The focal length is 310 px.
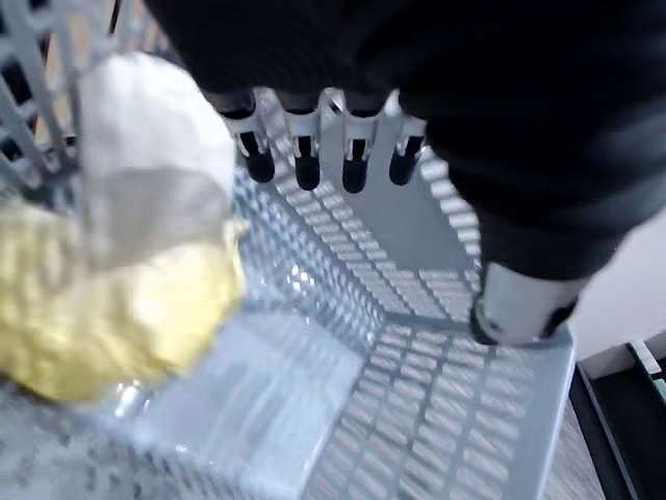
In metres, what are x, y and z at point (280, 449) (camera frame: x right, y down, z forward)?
(-0.052, 0.159, 0.266)

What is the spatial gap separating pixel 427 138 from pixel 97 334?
0.141 meters

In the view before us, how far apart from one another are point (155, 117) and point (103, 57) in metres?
0.029

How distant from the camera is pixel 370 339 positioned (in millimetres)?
360

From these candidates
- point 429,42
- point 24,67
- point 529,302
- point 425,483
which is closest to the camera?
point 429,42

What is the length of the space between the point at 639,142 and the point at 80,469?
0.621ft

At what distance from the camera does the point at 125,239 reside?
0.456 feet

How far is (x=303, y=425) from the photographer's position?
11.22 inches

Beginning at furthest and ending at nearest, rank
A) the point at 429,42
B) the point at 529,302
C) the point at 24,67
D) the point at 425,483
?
1. the point at 425,483
2. the point at 24,67
3. the point at 529,302
4. the point at 429,42

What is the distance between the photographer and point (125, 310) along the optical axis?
13.0 cm

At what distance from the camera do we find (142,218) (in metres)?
0.142

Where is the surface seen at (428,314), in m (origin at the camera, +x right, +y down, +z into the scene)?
(0.092, 0.058, 0.336)

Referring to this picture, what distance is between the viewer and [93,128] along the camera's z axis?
0.432 ft

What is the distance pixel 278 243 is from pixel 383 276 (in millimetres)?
111

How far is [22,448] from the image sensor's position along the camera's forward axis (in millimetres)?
108

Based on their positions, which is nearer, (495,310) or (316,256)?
(495,310)

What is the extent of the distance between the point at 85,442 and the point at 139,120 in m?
0.145

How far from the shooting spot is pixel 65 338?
0.393ft

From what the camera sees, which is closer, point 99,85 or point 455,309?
point 99,85

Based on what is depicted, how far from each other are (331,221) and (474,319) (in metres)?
0.208

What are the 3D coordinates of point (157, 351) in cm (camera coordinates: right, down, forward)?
(-8.1, 4.0, 13.8)

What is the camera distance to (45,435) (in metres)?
0.123

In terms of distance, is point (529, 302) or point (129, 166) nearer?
point (529, 302)
